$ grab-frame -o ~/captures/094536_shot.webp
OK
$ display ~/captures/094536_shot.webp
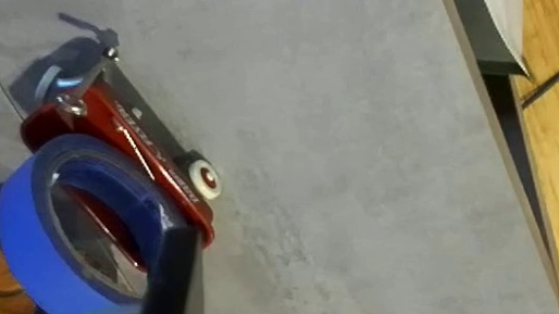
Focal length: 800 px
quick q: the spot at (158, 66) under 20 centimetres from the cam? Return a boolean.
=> False
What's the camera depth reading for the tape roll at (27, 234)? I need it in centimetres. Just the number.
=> 31.7
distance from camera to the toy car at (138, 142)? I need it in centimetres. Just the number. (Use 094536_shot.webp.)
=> 38.2
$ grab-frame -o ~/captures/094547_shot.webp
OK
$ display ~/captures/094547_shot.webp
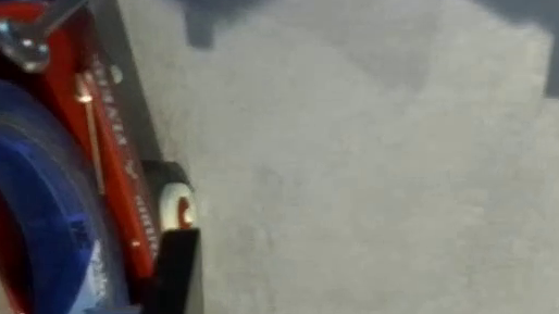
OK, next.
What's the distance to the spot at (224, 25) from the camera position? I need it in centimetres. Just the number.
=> 22.5
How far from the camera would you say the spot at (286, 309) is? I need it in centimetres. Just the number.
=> 26.7
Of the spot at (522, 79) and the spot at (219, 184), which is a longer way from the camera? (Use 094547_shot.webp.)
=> spot at (219, 184)
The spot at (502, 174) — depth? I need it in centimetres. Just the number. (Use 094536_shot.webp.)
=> 38.9
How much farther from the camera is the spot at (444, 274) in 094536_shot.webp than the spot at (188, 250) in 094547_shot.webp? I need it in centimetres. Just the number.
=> 27.8
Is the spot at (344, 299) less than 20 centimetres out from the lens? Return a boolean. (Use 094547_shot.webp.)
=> False
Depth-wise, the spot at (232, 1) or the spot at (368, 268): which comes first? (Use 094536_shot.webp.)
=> spot at (232, 1)
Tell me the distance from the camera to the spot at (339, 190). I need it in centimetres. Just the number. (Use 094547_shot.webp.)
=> 24.2
